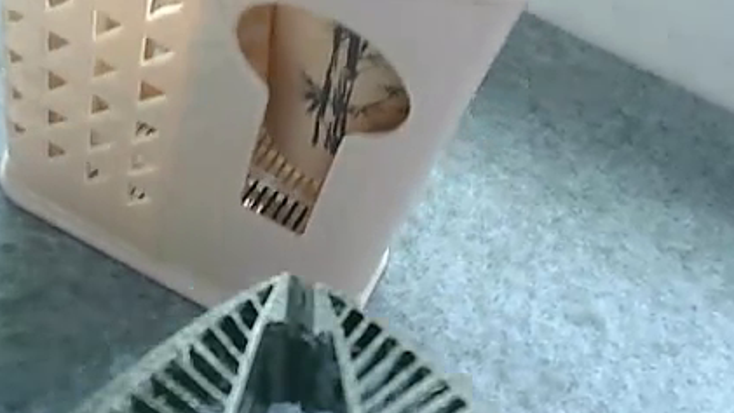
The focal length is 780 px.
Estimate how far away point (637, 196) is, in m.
0.393
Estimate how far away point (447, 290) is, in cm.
31.5
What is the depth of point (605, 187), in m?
0.390
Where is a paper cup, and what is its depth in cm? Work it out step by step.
Pixel: (335, 88)
Opposite edges: (274, 26), (354, 134)
Size in pixels = √((354 − 274)² + (134 − 26)²) = 134 px
True size ≈ 3.6 cm
Distance from the camera = focal length × true size ÷ size in pixels = 780 × 3.6 ÷ 134 = 21.0 cm
